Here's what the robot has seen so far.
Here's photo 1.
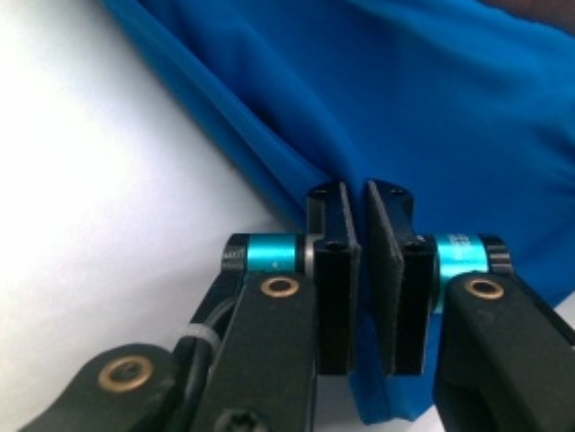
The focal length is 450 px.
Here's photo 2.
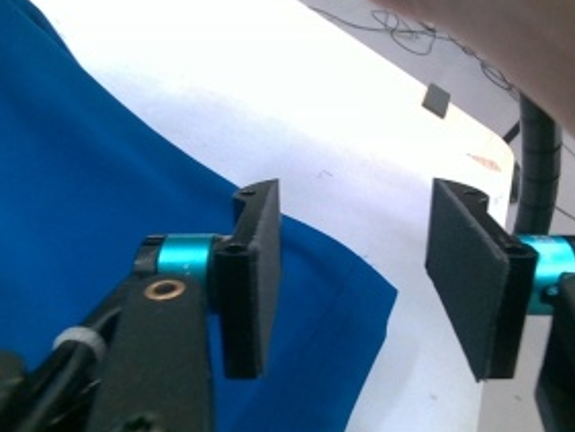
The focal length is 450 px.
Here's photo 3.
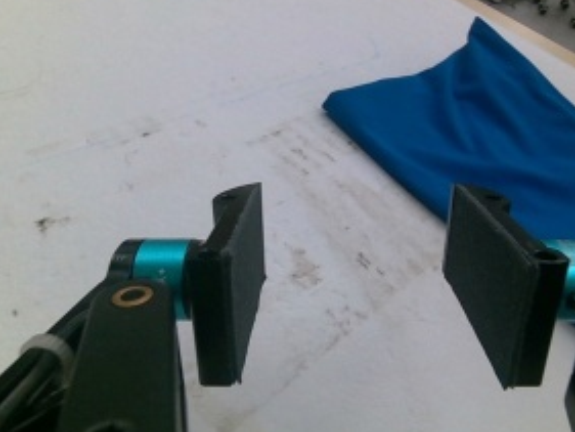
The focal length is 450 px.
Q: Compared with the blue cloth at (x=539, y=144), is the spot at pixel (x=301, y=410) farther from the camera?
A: No.
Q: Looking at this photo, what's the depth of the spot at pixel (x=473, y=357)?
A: Around 19.1 centimetres.
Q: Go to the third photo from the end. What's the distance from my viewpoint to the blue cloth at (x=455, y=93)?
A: Around 17.3 centimetres.
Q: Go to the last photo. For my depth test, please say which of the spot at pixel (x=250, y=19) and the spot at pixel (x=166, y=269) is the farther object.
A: The spot at pixel (x=250, y=19).
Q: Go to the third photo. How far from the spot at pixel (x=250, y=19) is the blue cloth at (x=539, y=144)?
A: Around 25.0 centimetres.
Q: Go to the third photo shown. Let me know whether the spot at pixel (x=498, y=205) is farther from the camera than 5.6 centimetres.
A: Yes.
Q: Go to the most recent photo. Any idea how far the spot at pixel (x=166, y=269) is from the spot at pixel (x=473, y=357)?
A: Around 16.0 centimetres.
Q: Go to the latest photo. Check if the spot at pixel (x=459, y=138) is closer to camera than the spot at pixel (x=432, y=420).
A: No.
